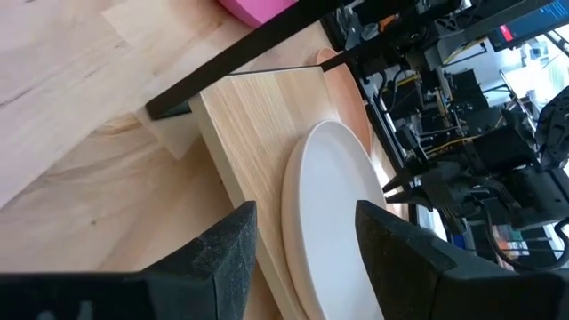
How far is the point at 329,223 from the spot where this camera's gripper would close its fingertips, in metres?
0.130

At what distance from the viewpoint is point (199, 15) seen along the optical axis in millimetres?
236

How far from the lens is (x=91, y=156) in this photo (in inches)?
5.59

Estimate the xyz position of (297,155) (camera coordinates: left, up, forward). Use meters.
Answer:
(-0.009, 0.004, 0.180)

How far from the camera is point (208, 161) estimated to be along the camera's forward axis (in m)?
0.206

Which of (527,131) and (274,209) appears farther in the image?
(527,131)

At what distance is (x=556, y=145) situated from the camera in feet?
1.104

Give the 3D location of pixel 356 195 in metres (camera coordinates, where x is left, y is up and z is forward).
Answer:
(-0.074, -0.033, 0.288)

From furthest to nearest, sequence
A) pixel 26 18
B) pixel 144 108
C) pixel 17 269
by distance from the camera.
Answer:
pixel 144 108 > pixel 26 18 > pixel 17 269

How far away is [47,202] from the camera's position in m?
0.123

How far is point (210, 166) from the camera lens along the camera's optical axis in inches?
8.12

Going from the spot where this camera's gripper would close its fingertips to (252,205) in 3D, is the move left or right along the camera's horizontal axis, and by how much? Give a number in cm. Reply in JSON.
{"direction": "left", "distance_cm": 2.1}

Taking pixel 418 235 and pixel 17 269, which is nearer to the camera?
pixel 418 235

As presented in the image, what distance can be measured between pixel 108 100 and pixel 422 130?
5103 millimetres

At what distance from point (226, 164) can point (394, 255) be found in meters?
0.107

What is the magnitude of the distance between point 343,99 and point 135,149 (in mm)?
387

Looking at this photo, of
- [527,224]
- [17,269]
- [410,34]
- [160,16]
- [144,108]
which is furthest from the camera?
[410,34]

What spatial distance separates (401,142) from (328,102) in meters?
0.181

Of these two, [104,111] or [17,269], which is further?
[104,111]

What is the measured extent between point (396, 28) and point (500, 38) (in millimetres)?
583

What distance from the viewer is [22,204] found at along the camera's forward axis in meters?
0.116

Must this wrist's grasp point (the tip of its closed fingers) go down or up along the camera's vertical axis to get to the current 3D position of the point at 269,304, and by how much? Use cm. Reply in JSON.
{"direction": "down", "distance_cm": 9.0}

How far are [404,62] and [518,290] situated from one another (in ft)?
1.770

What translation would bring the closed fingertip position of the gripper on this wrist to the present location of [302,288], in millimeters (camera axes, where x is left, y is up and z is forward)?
(0, -47, 40)

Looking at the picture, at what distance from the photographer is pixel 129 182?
0.507 ft

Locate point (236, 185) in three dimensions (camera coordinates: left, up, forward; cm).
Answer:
(2.6, -1.3, 16.2)

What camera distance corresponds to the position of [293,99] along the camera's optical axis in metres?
0.243
